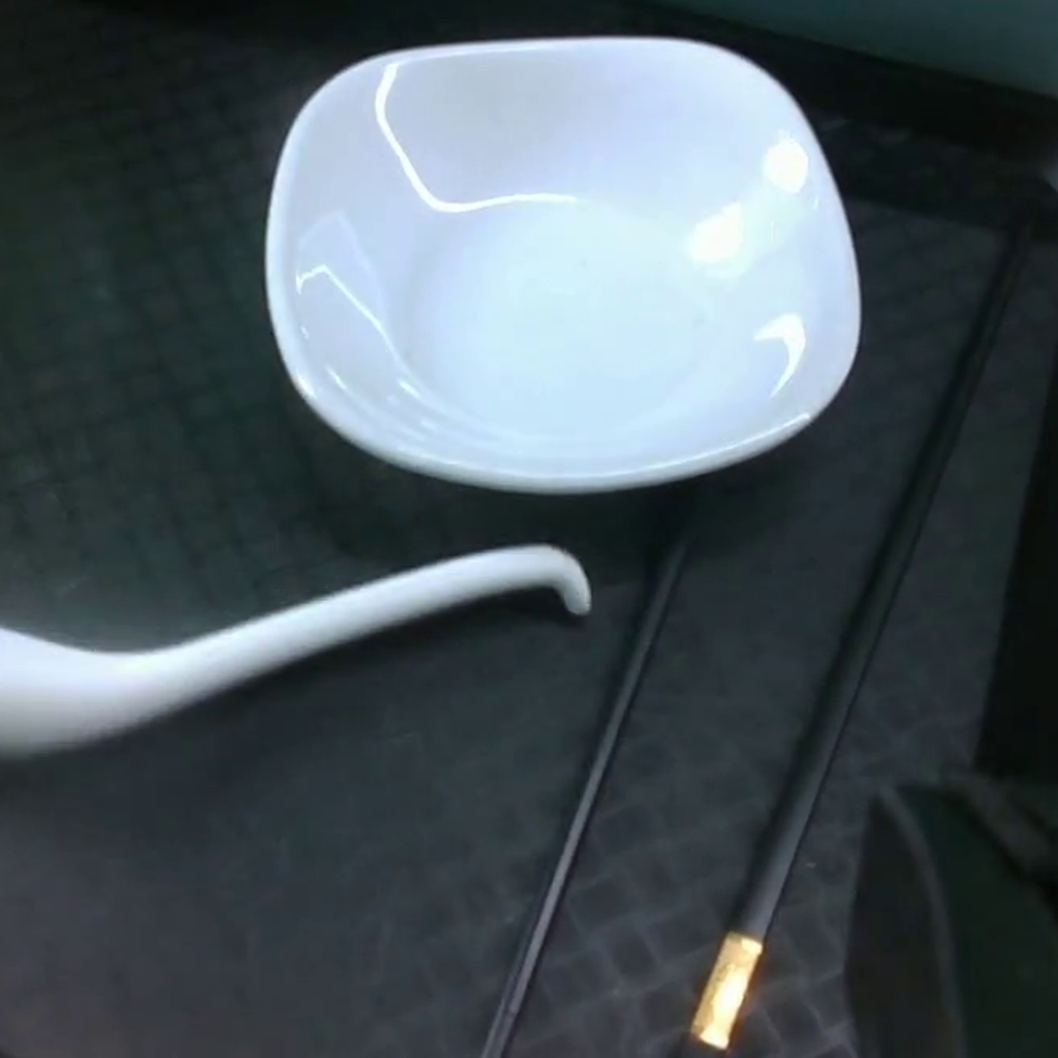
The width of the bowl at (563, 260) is 131 millimetres.
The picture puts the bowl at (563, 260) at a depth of 352 millimetres.
